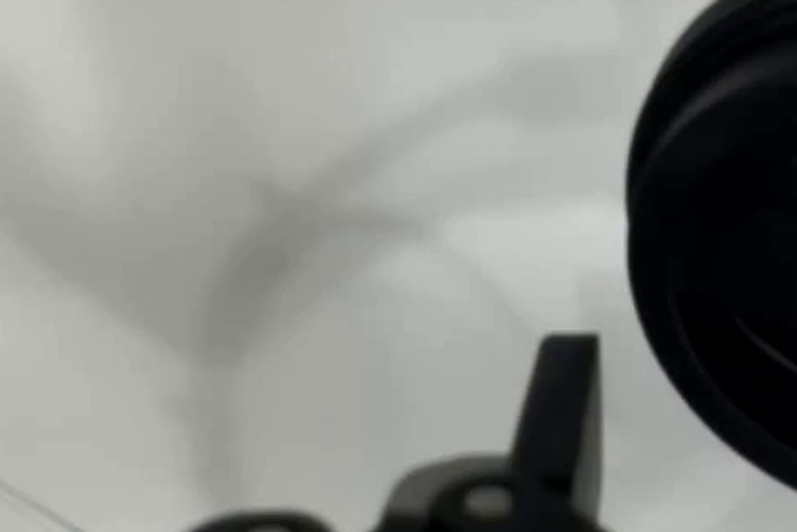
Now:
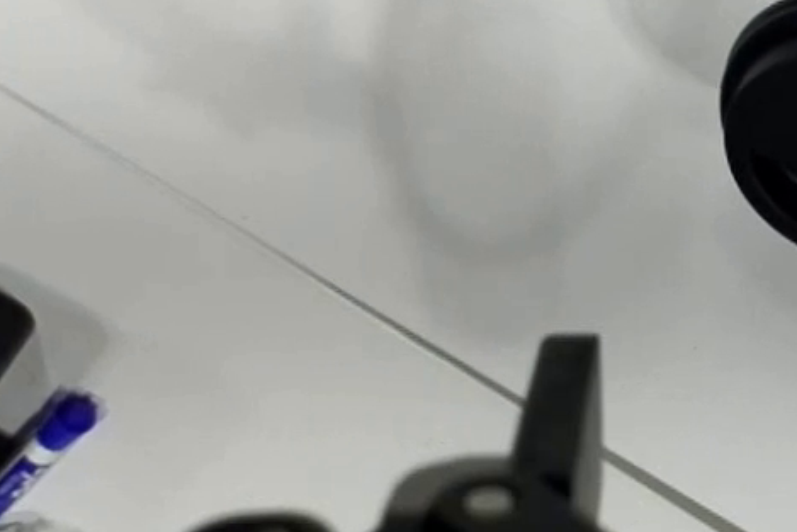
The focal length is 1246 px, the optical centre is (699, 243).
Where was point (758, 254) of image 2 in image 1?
[720, 488]
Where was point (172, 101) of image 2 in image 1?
out of view
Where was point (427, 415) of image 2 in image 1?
out of view
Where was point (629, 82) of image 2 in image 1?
[515, 214]
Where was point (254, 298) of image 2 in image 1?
out of view
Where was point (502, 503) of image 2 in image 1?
on the gripper
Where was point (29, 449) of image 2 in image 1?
out of view
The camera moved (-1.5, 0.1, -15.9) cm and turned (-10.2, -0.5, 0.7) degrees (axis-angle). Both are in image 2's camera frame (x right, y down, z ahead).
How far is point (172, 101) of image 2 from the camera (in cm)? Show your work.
Same point in image 1: out of view, so can't triangulate
Depth ≈ 44.4 cm
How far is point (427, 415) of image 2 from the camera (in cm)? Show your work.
Same point in image 1: out of view, so can't triangulate
Depth ≈ 55.1 cm
